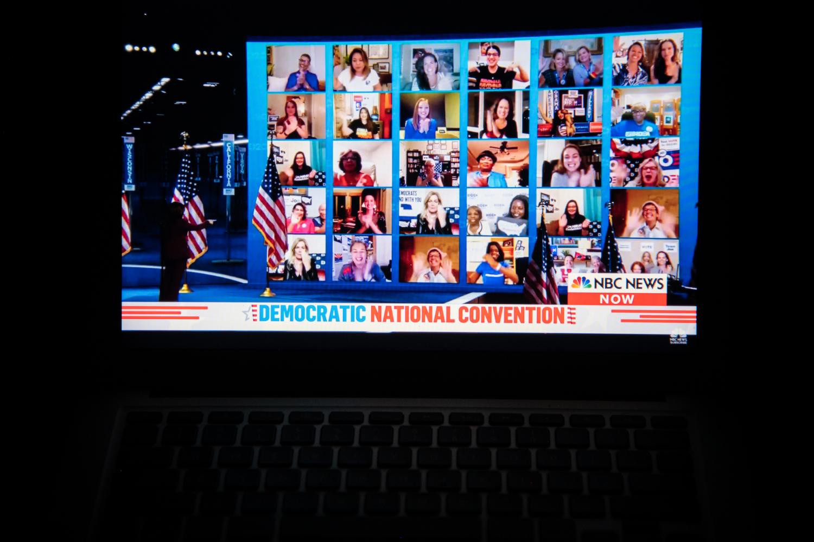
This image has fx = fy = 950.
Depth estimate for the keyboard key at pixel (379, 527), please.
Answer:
approximately 0.440 m
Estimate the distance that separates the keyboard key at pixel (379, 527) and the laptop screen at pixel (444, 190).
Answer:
approximately 0.170 m
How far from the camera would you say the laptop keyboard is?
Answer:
approximately 0.449 m
